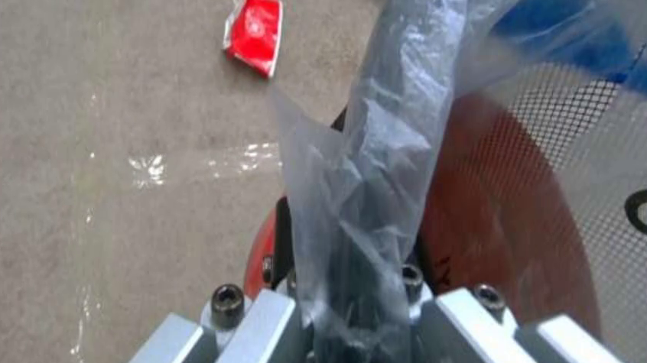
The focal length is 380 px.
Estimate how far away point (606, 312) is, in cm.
19.5
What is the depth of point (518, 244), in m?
0.221
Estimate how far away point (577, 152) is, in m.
0.190
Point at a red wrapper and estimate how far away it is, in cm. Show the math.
Pixel: (254, 30)
Endpoints: (225, 22), (281, 40)
Span in the image = sqrt((281 - 225)**2 + (40 - 22)**2) = 59 px
Actual span ~ 10.3 cm
Distance from the camera = focal length * actual span / span in the image = 380 * 10.3 / 59 = 66.3 cm
